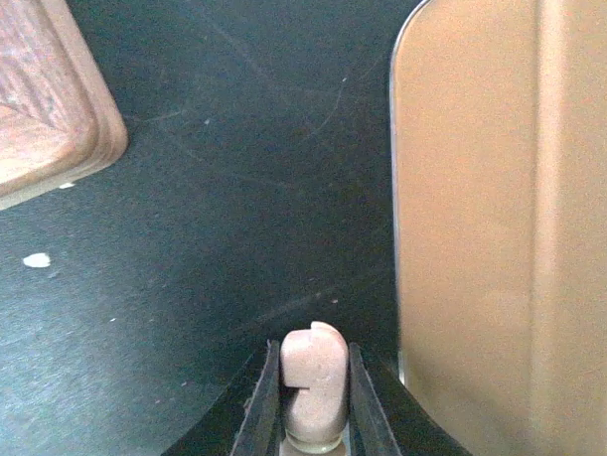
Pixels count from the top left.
depth at the gold tin located at <485, 240>: 6.4 cm
the point at <199, 68> camera range: 8.2 cm
distance the dark table located at <217, 191> to the board located at <38, 101>: 3.8 cm
distance between the gold tin located at <485, 240> and the point at <272, 357>: 4.9 cm
farther from lens, the point at <457, 426> or the board located at <38, 101>: The point at <457, 426>
3D distance between the point at <487, 366> and the point at <406, 161>: 4.5 cm
the point at <438, 135> / the point at <199, 68> distance: 5.1 cm
the dark table located at <217, 191> z distance from camera: 8.7 cm
